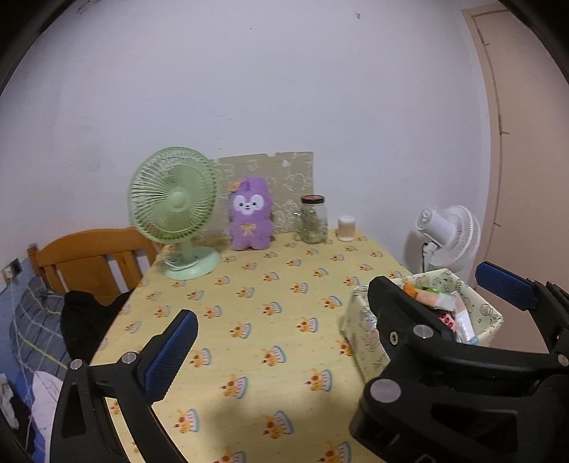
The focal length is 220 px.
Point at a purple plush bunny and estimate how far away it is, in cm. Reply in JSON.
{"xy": [251, 227], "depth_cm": 64.5}
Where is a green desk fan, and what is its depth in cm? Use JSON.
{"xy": [173, 192], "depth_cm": 40.6}
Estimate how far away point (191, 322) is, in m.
0.105
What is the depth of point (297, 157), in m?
0.694
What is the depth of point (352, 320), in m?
0.291
